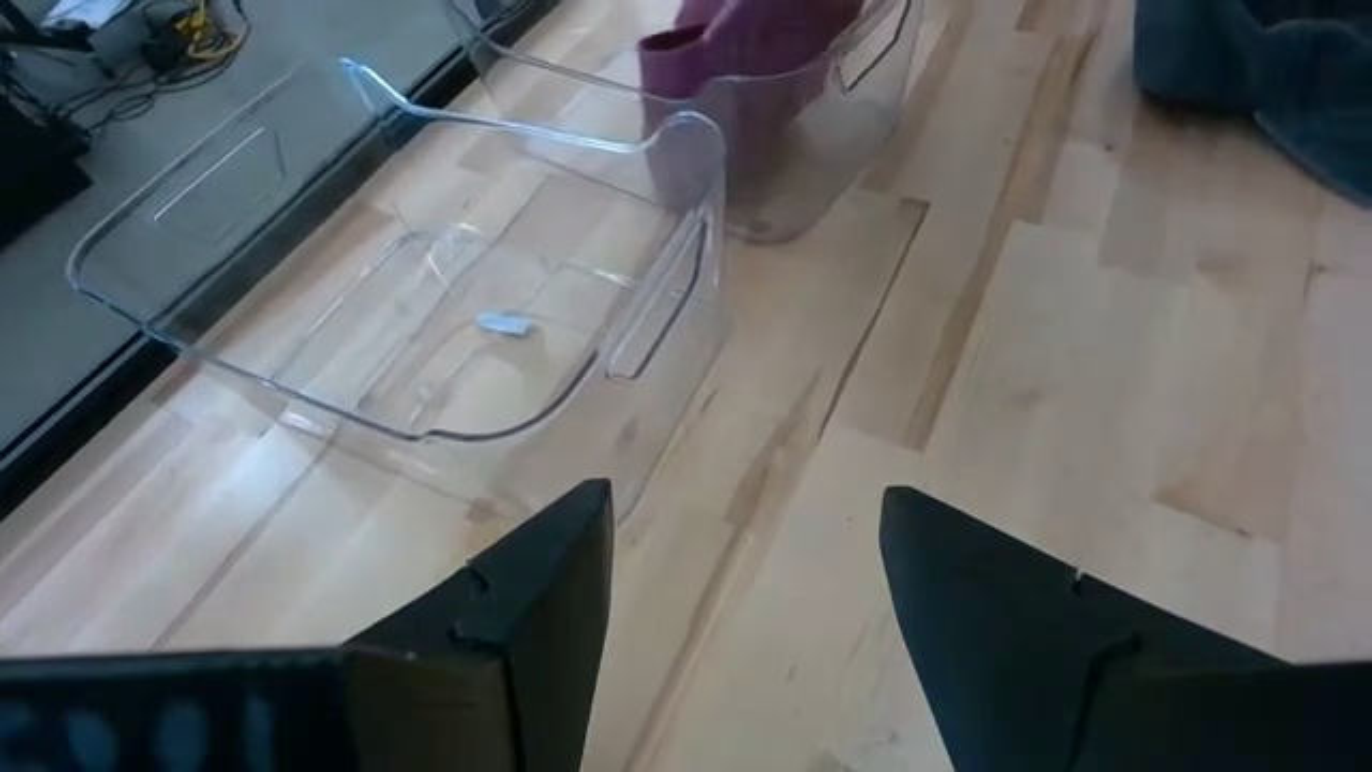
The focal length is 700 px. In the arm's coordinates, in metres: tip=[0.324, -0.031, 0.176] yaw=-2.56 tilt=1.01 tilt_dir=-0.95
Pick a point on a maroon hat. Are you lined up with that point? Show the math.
Maroon hat: at (740, 43)
Spot straight below the gripper: (753, 744)
Offset right in the image ≈ 0.007 m
Offset up in the image ≈ 0.269 m
Image right, in the arm's axes = (cos(yaw), sin(yaw)) = (cos(-2.56), sin(-2.56)) = (-0.836, -0.549)
Image up, in the arm's axes = (-sin(yaw), cos(yaw)) = (0.549, -0.836)
Move = offset right * image right + offset up * image up = 0.007 * (-0.836, -0.549) + 0.269 * (0.549, -0.836) = (0.142, -0.229) m
Goal = tip + move = (0.324, -0.031) + (0.142, -0.229) = (0.466, -0.260) m
Distance to move = sqrt(0.142^2 + (-0.229)^2) = 0.269 m
Lined up (within 0.02 m)? 0.269 >= 0.02, so no
